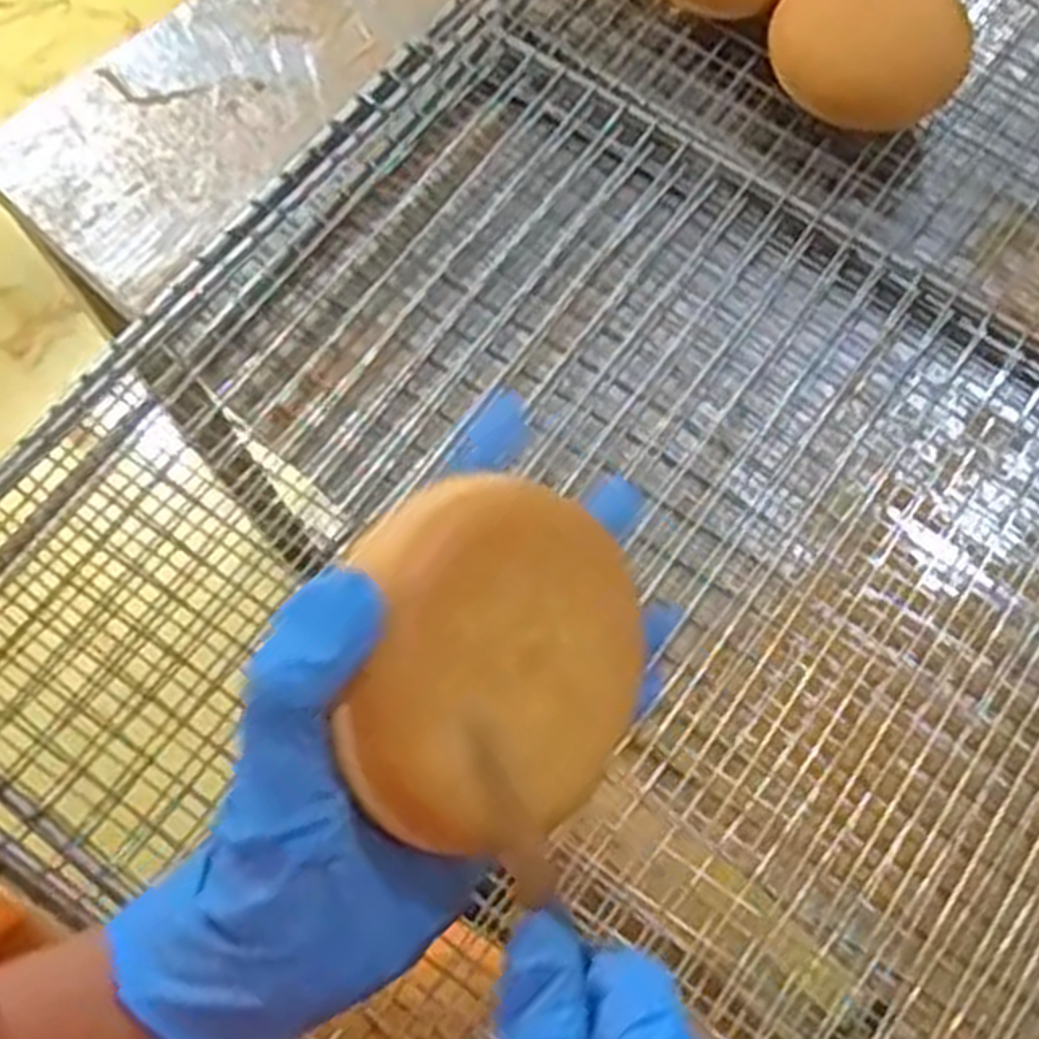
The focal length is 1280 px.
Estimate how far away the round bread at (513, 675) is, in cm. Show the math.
Edges: (487, 473), (487, 856)
Actual span ~ 10.3 cm
Apparent span = 856 - 473 = 383 px
Depth = focal length * actual span / apparent span = 1280 * 10.3 / 383 = 34.4 cm
